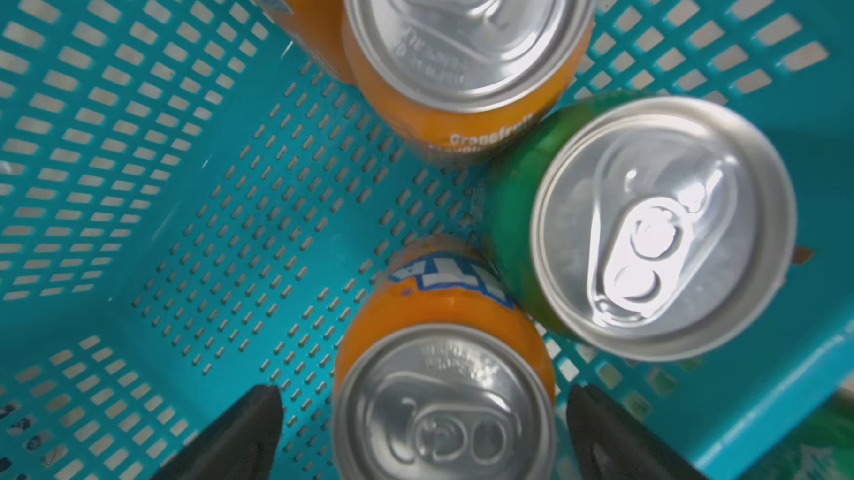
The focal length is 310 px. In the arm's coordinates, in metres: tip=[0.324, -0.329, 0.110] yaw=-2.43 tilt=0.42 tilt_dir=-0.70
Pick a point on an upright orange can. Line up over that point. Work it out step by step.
Upright orange can: pixel (445, 408)
Spot straight below the gripper: (415, 393)
Offset right in the image ≈ 0.008 m
Offset up in the image ≈ 0.010 m (measured parallel to the ground, though from here the point appears below the landing spot)
Image right, in the arm's axes = (cos(yaw), sin(yaw)) = (cos(-2.43), sin(-2.43)) = (-0.757, -0.653)
Image up, in the arm's axes = (-sin(yaw), cos(yaw)) = (0.653, -0.757)
Move = offset right × image right + offset up × image up = 0.008 × (-0.757, -0.653) + 0.010 × (0.653, -0.757) = (0.000, -0.013) m
Target = tip + move = (0.324, -0.329) + (0.000, -0.013) = (0.324, -0.342) m
Length of the move = √(0.000² + (-0.013)²) = 0.013 m
Already lined up (within 0.02 m)? 0.013 < 0.02, so yes
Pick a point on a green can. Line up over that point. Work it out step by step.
Green can: pixel (659, 229)
Spot straight below the gripper: (415, 393)
Offset right in the image ≈ 0.054 m
Offset up in the image ≈ 0.049 m
Image right, in the arm's axes = (cos(yaw), sin(yaw)) = (cos(-2.43), sin(-2.43)) = (-0.757, -0.653)
Image up, in the arm's axes = (-sin(yaw), cos(yaw)) = (0.653, -0.757)
Move = offset right × image right + offset up × image up = 0.054 × (-0.757, -0.653) + 0.049 × (0.653, -0.757) = (-0.009, -0.072) m
Target = tip + move = (0.324, -0.329) + (-0.009, -0.072) = (0.315, -0.401) m
Length of the move = √((-0.009)² + (-0.072)²) = 0.073 m
Already lined up (within 0.02 m)? 0.073 ≥ 0.02, so no
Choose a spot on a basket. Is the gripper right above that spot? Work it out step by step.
Basket: pixel (75, 112)
Spot straight below the gripper: (415, 393)
Offset right in the image ≈ -0.143 m
Offset up in the image ≈ 0.090 m
Image right, in the arm's axes = (cos(yaw), sin(yaw)) = (cos(-2.43), sin(-2.43)) = (-0.757, -0.653)
Image up, in the arm's axes = (-sin(yaw), cos(yaw)) = (0.653, -0.757)
Move = offset right × image right + offset up × image up = -0.143 × (-0.757, -0.653) + 0.090 × (0.653, -0.757) = (0.167, 0.025) m
Target = tip + move = (0.324, -0.329) + (0.167, 0.025) = (0.491, -0.304) m
Length of the move = √(0.167² + 0.025²) = 0.169 m
Lined up (within 0.02 m)? 0.169 ≥ 0.02, so no
